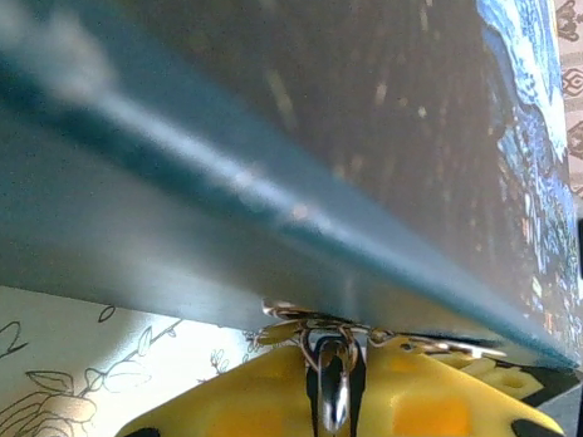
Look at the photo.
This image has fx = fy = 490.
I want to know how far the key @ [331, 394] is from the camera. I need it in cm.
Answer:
Roughly 7.4 centimeters.
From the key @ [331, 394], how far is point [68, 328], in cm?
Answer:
About 5.2 centimeters apart.
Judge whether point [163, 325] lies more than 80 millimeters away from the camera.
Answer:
Yes
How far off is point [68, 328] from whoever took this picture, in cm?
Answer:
About 9.5 centimeters.
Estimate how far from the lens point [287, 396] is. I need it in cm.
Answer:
Around 7.3 centimeters.
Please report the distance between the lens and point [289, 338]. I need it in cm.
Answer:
The camera is 8.5 centimeters from point [289, 338].
